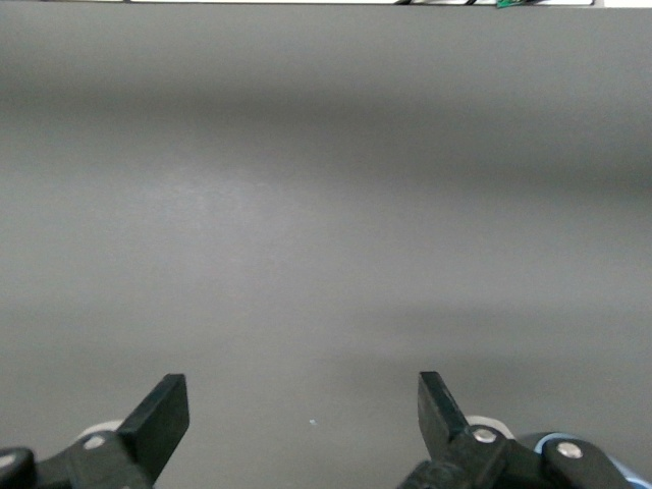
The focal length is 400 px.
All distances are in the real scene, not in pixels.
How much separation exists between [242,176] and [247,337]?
183mm

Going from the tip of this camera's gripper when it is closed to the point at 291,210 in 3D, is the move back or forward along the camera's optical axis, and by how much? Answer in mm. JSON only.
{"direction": "forward", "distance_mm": 282}

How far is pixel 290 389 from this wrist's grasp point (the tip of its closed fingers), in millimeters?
305

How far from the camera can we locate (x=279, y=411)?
0.452 metres

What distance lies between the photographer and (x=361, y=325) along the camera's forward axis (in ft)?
1.465

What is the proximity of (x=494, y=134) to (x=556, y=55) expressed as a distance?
0.361 feet

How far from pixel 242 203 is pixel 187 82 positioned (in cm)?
15.3

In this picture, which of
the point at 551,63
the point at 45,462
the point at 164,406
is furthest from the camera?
the point at 551,63

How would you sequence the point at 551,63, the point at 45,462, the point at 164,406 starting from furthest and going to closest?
the point at 551,63, the point at 164,406, the point at 45,462

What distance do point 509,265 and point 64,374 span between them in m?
0.529

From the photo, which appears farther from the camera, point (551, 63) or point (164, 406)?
point (551, 63)

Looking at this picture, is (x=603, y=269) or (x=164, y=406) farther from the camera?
(x=603, y=269)

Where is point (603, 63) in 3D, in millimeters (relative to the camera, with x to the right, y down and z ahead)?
(301, -204, 430)

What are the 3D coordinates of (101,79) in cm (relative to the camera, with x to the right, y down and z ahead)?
(-26.3, -19.5, 45.2)

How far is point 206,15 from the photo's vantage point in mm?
446

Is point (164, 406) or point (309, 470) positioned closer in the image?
point (164, 406)

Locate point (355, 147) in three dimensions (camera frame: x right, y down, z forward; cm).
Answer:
(2.9, -11.4, 44.3)

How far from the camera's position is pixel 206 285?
451 millimetres

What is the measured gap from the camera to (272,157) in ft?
1.464

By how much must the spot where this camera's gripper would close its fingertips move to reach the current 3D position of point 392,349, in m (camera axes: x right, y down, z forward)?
(0.082, 0.052, 0.282)

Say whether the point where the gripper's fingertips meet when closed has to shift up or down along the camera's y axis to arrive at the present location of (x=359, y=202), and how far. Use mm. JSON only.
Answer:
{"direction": "up", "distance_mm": 115}

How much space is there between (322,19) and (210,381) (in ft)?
1.414

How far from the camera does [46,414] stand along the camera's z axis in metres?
0.462

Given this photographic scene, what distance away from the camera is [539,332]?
1.442 feet

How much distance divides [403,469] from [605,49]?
0.519 meters

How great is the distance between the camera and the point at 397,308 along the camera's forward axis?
17.51 inches

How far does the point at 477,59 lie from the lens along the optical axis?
0.436 metres
